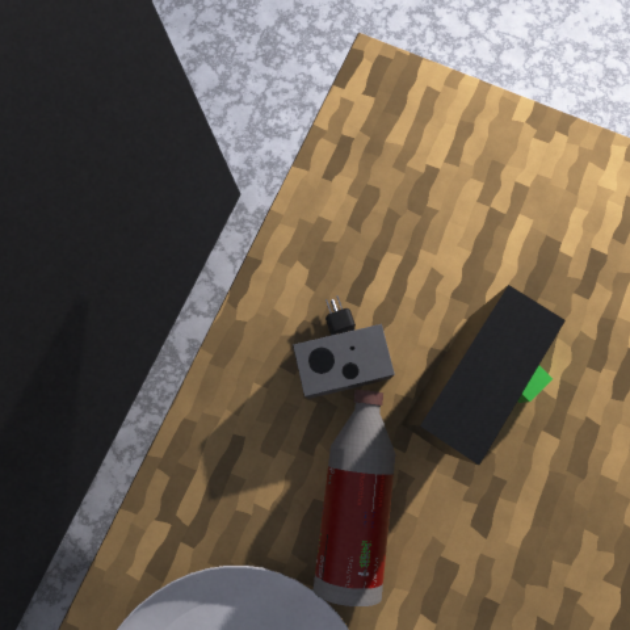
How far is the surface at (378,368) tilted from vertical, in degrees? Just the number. 90
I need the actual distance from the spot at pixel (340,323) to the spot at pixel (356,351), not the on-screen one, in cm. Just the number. 4.2
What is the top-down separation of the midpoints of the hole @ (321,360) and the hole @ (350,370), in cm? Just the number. 3.1
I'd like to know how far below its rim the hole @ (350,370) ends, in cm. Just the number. 2.0
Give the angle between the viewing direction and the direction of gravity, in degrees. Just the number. 12
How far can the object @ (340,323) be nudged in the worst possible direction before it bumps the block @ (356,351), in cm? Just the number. 0.5
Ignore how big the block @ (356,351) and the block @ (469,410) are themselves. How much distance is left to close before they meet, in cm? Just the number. 3.7
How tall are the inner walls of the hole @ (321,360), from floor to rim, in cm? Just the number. 2.8
